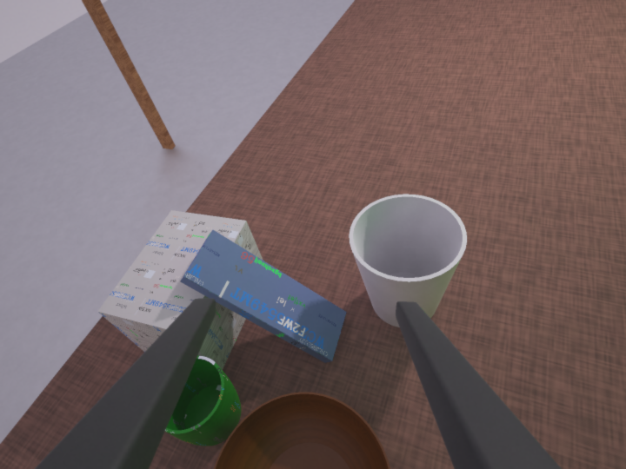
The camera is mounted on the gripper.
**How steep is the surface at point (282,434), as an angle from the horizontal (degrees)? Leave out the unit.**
41

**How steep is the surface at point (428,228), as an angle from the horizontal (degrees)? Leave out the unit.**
82

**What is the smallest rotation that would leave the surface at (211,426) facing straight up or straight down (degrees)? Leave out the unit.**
89

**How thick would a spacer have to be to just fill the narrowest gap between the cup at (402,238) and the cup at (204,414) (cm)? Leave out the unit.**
13.0

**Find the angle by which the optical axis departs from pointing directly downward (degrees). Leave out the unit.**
42

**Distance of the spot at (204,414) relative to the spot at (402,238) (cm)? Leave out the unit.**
22.8

